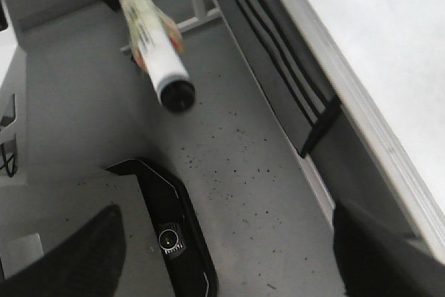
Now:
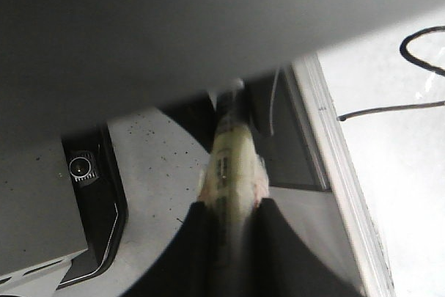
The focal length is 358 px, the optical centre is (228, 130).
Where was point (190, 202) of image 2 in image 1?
[279, 265]
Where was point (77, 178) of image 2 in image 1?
[167, 251]
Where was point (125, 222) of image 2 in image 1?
[217, 293]
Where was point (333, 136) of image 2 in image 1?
[408, 180]
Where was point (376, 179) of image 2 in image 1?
out of view
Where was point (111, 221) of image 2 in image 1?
[203, 293]
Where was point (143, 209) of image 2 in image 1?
[232, 277]
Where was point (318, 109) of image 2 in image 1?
[385, 155]
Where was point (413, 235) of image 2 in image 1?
out of view
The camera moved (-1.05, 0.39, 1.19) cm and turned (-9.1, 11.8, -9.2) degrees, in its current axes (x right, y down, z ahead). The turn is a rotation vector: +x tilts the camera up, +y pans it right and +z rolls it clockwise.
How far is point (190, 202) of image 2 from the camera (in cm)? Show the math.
Same point in image 1: (279, 265)
Lens distortion: small
Corrected for the turn = (279, 265) rotated by (9.1, -11.8, 9.2) degrees = (188, 203)
Parallax in x = 188 − 190 = -2 px, too small to triangulate
Depth ≈ 106.5 cm
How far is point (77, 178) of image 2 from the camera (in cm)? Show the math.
Same point in image 1: (167, 251)
Lens distortion: small
Corrected for the turn = (167, 251) rotated by (9.1, -11.8, 9.2) degrees = (76, 179)
Parallax in x = 76 − 77 = -1 px, too small to triangulate
Depth ≈ 83.8 cm
